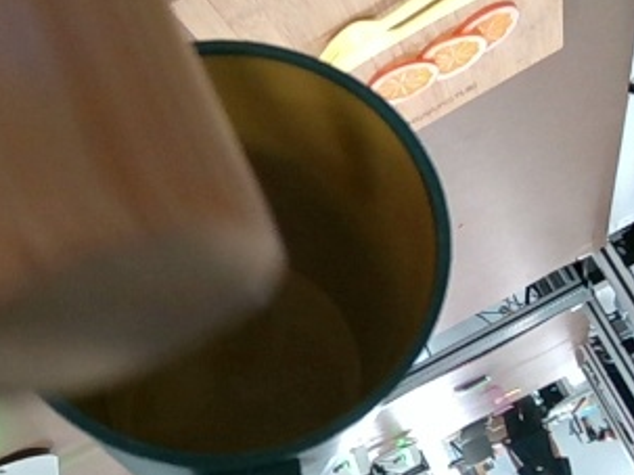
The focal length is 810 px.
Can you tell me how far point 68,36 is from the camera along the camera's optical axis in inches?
5.20

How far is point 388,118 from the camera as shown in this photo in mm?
139

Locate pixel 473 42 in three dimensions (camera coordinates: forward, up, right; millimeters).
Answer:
(625, 149, 120)

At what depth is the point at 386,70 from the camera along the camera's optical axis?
2.016ft

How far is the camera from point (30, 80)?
0.421ft

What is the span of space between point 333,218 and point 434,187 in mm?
38

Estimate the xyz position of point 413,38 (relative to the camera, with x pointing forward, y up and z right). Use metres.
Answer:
(0.594, 0.144, 0.070)

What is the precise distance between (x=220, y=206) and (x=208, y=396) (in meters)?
0.067

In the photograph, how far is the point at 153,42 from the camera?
0.134m

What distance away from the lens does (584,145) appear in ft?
3.436

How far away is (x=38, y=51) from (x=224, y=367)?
7.9cm

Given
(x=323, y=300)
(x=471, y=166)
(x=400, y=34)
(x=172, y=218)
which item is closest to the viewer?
(x=172, y=218)

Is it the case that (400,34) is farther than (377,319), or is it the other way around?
(400,34)

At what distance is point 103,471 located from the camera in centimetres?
149.6

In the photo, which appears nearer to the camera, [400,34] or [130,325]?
[130,325]

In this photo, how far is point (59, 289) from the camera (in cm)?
11.1

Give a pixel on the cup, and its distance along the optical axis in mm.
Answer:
(365,275), 169 mm

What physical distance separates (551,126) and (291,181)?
817mm
